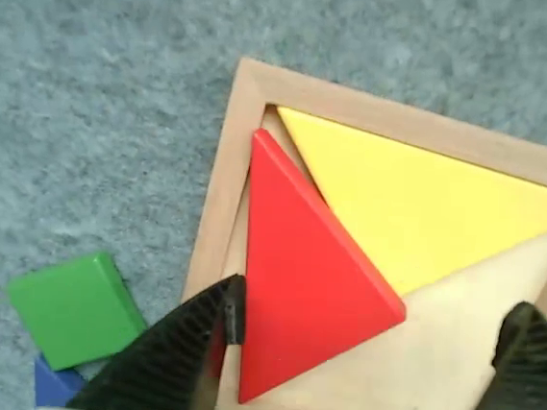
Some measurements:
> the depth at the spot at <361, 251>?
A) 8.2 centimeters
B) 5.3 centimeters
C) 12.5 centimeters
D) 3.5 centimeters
C
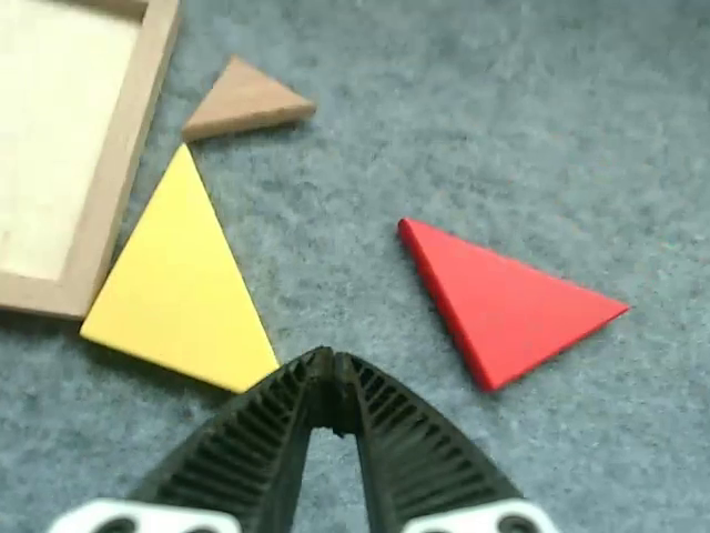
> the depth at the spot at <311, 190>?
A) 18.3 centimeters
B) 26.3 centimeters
A
